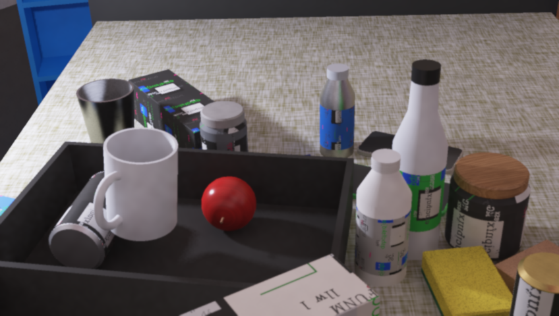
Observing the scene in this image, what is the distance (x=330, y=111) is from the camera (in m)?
1.024

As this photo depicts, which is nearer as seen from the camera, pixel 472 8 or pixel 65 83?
pixel 65 83

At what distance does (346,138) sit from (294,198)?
148 mm

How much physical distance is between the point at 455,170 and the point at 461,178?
0.018 metres

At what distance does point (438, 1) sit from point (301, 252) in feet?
2.916

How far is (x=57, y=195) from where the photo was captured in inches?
37.07

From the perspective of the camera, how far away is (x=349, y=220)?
901mm

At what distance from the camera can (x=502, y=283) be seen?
77.0cm

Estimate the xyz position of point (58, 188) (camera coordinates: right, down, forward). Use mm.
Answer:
(-283, 39, 942)

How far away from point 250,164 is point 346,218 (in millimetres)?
161

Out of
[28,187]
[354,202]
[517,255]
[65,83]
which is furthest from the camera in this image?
[65,83]

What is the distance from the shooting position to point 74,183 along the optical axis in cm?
99.0

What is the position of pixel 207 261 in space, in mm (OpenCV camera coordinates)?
(-84, 121, 857)

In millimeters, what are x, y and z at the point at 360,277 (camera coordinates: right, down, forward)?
(91, 134, 824)

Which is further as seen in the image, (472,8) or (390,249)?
(472,8)

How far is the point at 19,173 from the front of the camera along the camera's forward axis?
3.442 ft

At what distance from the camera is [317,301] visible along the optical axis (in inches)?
19.56

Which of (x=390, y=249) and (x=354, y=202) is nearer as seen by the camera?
(x=390, y=249)

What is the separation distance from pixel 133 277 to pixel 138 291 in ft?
0.054

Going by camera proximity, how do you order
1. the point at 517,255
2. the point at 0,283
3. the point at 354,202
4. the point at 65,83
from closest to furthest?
the point at 0,283, the point at 517,255, the point at 354,202, the point at 65,83

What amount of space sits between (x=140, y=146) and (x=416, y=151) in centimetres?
31.0

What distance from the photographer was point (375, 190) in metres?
0.765

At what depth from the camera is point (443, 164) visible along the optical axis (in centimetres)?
80.2
